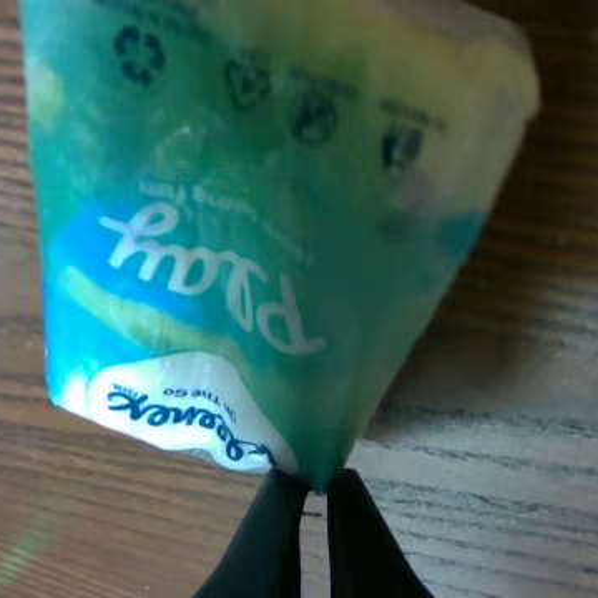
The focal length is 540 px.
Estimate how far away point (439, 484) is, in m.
0.106
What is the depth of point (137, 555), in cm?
15.5
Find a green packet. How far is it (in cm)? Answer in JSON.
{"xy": [274, 138], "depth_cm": 5.9}
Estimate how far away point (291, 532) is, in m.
0.071
